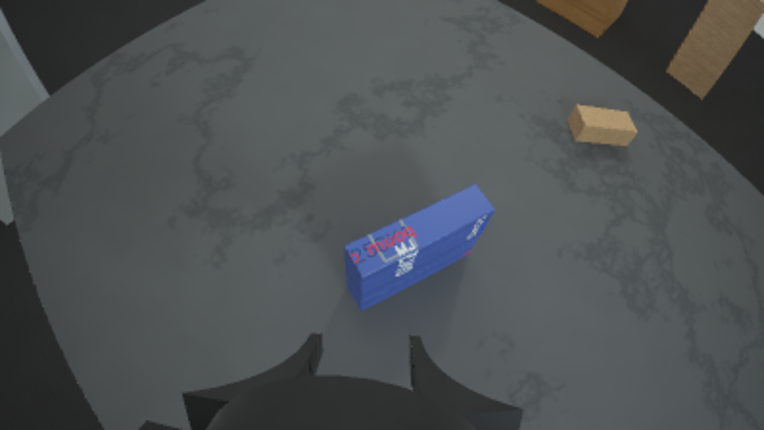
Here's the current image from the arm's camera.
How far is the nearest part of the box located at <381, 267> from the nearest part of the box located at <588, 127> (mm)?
186

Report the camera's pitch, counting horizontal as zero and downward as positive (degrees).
60

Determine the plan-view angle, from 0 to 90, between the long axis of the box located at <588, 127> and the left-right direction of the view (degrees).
0

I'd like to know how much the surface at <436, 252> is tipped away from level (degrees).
90

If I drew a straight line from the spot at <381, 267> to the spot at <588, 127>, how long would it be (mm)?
283

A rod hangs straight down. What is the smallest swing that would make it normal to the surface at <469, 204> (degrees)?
0

